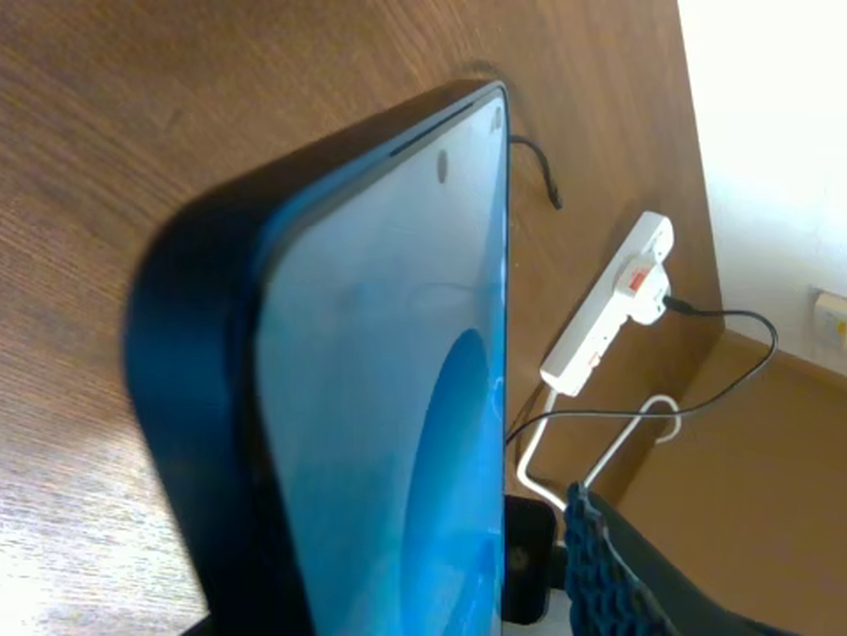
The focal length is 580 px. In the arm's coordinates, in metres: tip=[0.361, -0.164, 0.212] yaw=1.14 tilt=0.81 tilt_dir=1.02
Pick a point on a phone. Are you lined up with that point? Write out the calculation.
Phone: at (314, 329)
Going straight down, the gripper lands at: (68, 197)
Gap right in the picture ≈ -0.030 m (measured parallel to the ground, though from here the point appears right of the landing spot)
Gap up in the picture ≈ 0.058 m (measured parallel to the ground, though from here the point appears below the landing spot)
Picture right, in the arm's axes = (cos(yaw), sin(yaw)) = (cos(1.14), sin(1.14)) = (0.418, 0.909)
Picture up, in the arm's axes = (-sin(yaw), cos(yaw)) = (-0.909, 0.418)
Move = gap right × picture right + gap up × picture up = -0.030 × (0.418, 0.909) + 0.058 × (-0.909, 0.418) = (-0.065, -0.003) m
New position = tip + move = (0.361, -0.164) + (-0.065, -0.003) = (0.296, -0.167) m
Length of the move = √((-0.065)² + (-0.003)²) = 0.065 m
Lined up (within 0.02 m)? 0.065 ≥ 0.02, so no
